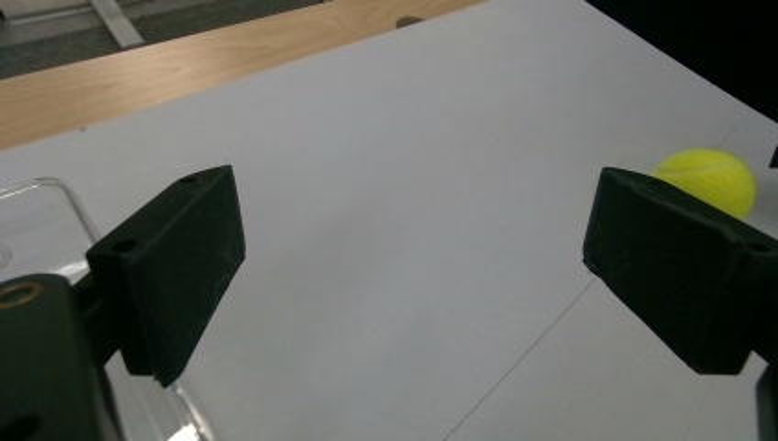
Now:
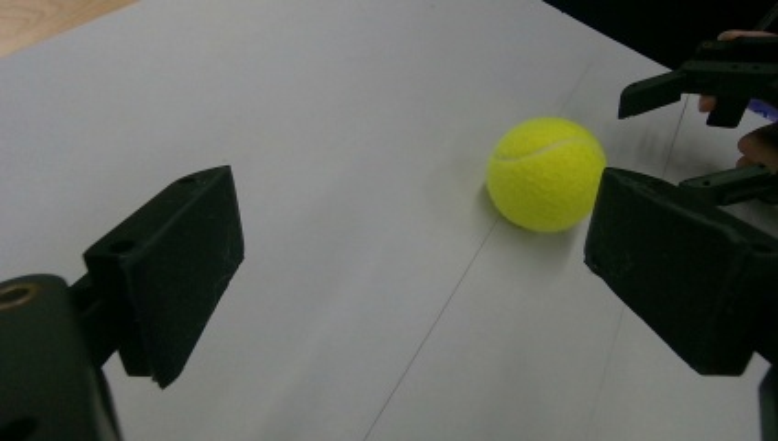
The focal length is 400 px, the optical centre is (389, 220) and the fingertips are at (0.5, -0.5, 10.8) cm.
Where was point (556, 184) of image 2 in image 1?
[713, 193]
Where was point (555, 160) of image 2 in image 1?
[714, 177]
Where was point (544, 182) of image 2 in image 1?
[702, 191]
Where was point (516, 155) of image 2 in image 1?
[680, 169]
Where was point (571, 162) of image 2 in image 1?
[728, 180]
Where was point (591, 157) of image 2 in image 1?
[745, 179]
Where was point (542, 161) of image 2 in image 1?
[703, 176]
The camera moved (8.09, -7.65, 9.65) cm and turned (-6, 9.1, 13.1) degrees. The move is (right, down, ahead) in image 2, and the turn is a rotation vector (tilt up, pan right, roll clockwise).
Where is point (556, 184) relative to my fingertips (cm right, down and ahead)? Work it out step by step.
Same point in image 1: (713, 193)
Lens distortion: small
Without the rotation = (713, 193) rotated by (6, -9.1, -13.1) degrees = (607, 95)
Disparity in y = 95 - 184 = -89 px
Pixels from centre = 95 - 220 = -125 px
Depth = (focal length * move down - pixels from centre * move ahead) / disparity = (400 * (-7.65) - (-125) * 9.65) / (-89) = (-3060 - (-1206.25)) / (-89) = -1853.75 / (-89) = 20.8 cm
Right of the camera = (x - centre x) * depth / focal length = (556 - 389) * 20.8 / 400 = 8.7 cm
Down from the camera = (y - centre y) * depth / focal length = (184 - 220) * 20.8 / 400 = -1.9 cm
From the fingertips = (right, down, depth) - fingertips = (8.7, -1.9, 20.8) - (0.5, -0.5, 10.8) = (8.2, -1.4, 10.0) cm
Would closing now pinch that exact spot? no
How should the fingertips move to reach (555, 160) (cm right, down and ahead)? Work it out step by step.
Same point in image 1: (714, 177)
Lens distortion: small
Without the rotation = (714, 177) rotated by (6, -9.1, -13.1) degrees = (606, 80)
Disparity in y = 80 - 160 = -80 px
Pixels from centre = 80 - 220 = -140 px
Depth = (focal length * move down - pixels from centre * move ahead) / disparity = (400 * (-7.65) - (-140) * 9.65) / (-80) = (-3060 - (-1351)) / (-80) = -1709 / (-80) = 21.4 cm
Right of the camera = (x - centre x) * depth / focal length = (555 - 389) * 21.4 / 400 = 8.9 cm
Down from the camera = (y - centre y) * depth / focal length = (160 - 220) * 21.4 / 400 = -3.2 cm
From the fingertips = (right, down, depth) - fingertips = (8.9, -3.2, 21.4) - (0.5, -0.5, 10.8) = (8.4, -2.7, 10.6) cm
Would closing now pinch that exact spot? no
